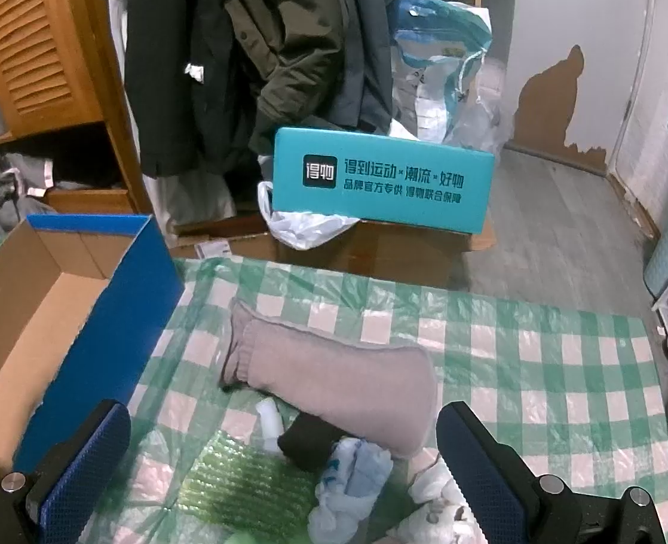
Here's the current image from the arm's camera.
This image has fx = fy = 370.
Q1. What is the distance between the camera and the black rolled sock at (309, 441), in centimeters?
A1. 25.3 cm

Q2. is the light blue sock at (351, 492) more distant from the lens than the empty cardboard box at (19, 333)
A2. no

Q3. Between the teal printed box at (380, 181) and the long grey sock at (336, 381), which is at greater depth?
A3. the teal printed box

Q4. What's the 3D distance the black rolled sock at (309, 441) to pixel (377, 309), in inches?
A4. 6.9 in

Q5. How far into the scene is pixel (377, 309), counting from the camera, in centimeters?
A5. 39.3 cm

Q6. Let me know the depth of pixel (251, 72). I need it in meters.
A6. 0.594 m

